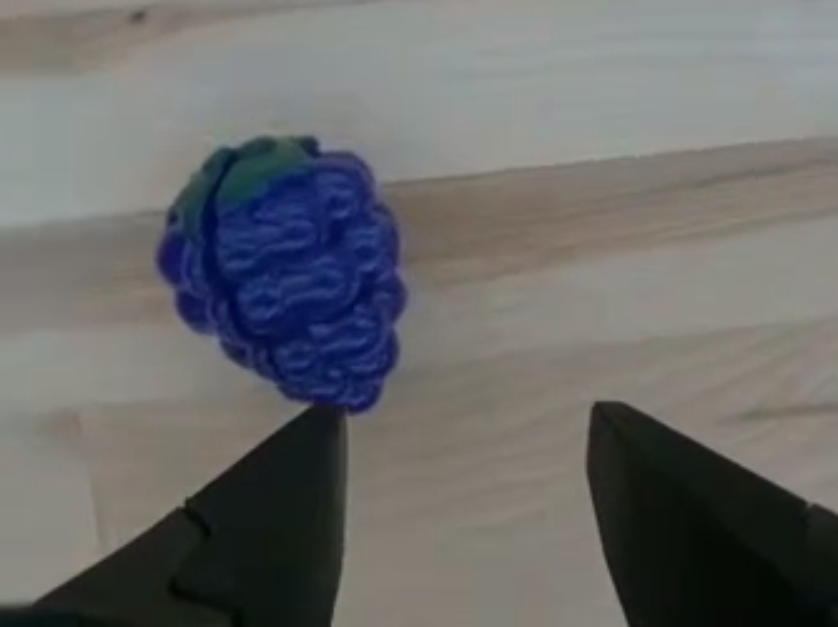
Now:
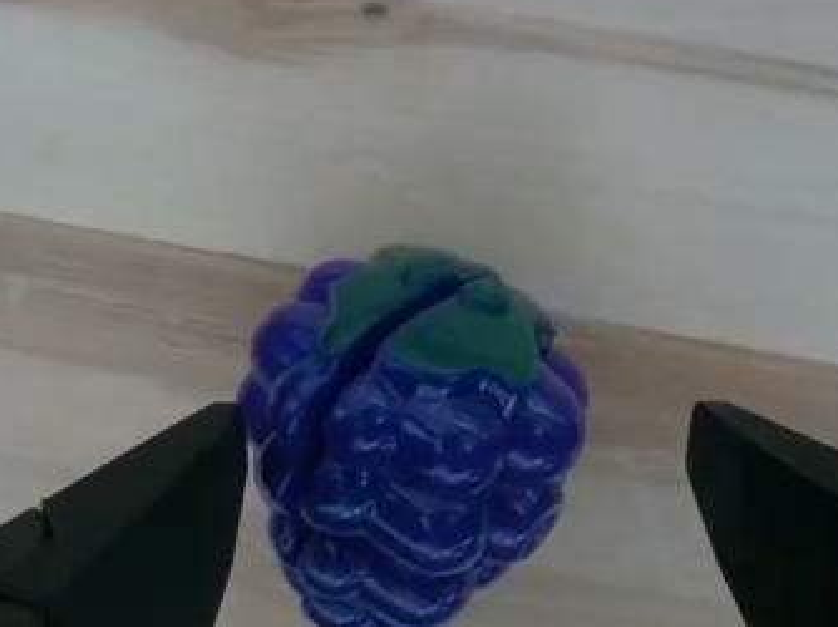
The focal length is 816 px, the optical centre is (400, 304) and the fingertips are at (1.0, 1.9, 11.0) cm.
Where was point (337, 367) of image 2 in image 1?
[202, 235]
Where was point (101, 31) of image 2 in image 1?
out of view
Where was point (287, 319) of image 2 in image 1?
[168, 243]
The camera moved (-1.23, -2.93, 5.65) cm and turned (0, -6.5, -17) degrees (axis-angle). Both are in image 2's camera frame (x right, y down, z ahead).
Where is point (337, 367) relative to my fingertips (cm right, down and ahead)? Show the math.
Same point in image 1: (202, 235)
Lens distortion: small
Without the rotation = (202, 235) rotated by (0, 6.5, 17) degrees = (325, 196)
Parallax in y = 196 - 367 = -171 px
Pixels from centre = 196 - 304 = -108 px
Depth = (focal length · move down - pixels from centre · move ahead) / parallax = (816 · (-2.93) - (-108) · 5.65) / (-171) = (-2390.88 - (-610.2)) / (-171) = -1780.68 / (-171) = 10.4 cm
Right of the camera = (x - centre x) · depth / focal length = (337 - 400) · 10.4 / 816 = -0.8 cm
Down from the camera = (y - centre y) · depth / focal length = (367 - 304) · 10.4 / 816 = 0.8 cm
Offset = (right, down, depth) - fingertips = (-0.8, 0.8, 10.4) - (1.0, 1.9, 11.0) = (-1.8, -1.1, -0.6) cm
Between the fingers? maybe
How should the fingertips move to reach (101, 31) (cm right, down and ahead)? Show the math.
Same point in image 1: out of view, so can't triangulate
Depth ≈ 14.2 cm
Right of the camera = (x - centre x) · depth / focal length = (101 - 400) · 14.2 / 816 = -5.2 cm
Down from the camera = (y - centre y) · depth / focal length = (31 - 304) · 14.2 / 816 = -4.8 cm
Offset = (right, down, depth) - fingertips = (-5.2, -4.8, 14.2) - (1.0, 1.9, 11.0) = (-6.2, -6.7, 3.2) cm
Between the fingers? no
